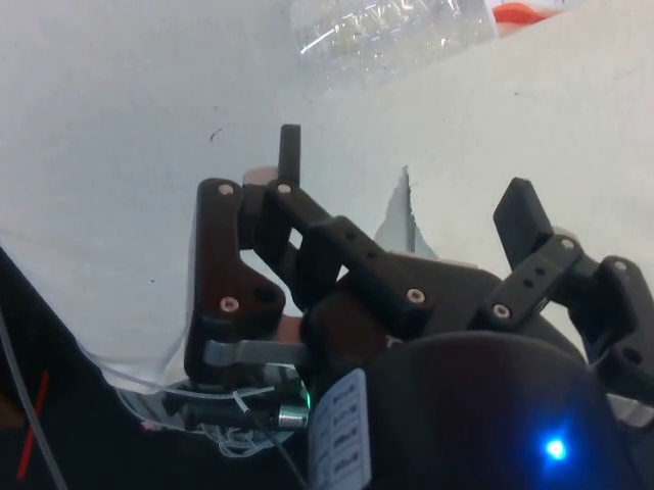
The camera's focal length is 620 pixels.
Along the viewing direction, how far away is the point at column 170, row 72? Reply in plain English.
431 mm, roughly.
Please tell me the depth of the point at column 399, row 174 as seen from the camera. Reply in plain English.
It's 511 mm away.
What depth would a depth sensor at the camera report for the point at column 615, row 205? Reply in plain English.
Depth: 547 mm.
please estimate depth for the point at column 478, row 71
Reply in plain English.
About 437 mm.
Give an estimate of the distance between the point at column 478, row 71 and the point at column 615, row 205. Reply in plain English.
About 201 mm apart.
Where along the depth axis is the point at column 216, row 69, counting from the camera? Reply in plain English.
About 430 mm.
what's the real distance the point at column 358, row 34 to the point at column 299, row 72
Reply in plain English.
Estimated: 49 mm.
How far would I have to move to get from the point at column 170, row 72 to the point at column 399, row 174 in a straight line? Reply in plain English.
195 mm or so.
